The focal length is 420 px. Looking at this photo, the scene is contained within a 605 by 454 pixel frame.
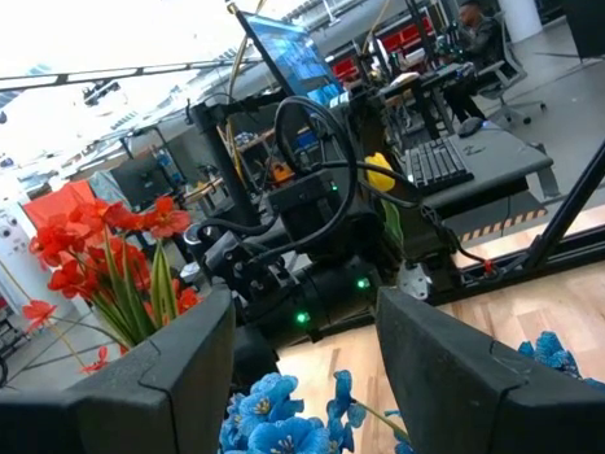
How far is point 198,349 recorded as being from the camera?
0.070 m

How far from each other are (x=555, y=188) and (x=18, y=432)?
3.789 ft

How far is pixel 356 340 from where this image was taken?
2.540ft

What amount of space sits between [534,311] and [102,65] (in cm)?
422.0

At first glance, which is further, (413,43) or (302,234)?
(413,43)

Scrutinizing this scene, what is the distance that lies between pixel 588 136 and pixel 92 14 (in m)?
4.315

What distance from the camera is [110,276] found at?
1.046 ft

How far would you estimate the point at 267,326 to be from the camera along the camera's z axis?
0.343m

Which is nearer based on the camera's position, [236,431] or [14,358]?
[236,431]

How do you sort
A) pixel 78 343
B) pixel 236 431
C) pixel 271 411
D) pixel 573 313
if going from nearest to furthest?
pixel 271 411
pixel 236 431
pixel 573 313
pixel 78 343

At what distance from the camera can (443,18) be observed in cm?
471.3

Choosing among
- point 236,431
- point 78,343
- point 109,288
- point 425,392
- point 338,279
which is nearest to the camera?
point 425,392

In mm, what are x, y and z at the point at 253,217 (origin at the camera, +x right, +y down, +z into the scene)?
(-146, -28, 1216)

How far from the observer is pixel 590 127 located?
3518 mm

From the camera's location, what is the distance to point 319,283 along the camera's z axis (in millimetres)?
359

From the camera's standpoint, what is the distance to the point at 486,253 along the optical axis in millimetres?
828

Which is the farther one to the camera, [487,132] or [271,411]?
[487,132]

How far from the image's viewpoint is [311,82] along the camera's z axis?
1214mm

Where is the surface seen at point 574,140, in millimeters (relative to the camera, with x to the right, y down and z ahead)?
(2109, -670, 3424)

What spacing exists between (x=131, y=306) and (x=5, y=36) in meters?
3.874

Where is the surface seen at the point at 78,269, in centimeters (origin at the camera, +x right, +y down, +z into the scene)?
(-17.7, 3.3, 31.7)

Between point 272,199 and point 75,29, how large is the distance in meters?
4.155

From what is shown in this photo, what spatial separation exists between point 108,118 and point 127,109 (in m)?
0.270
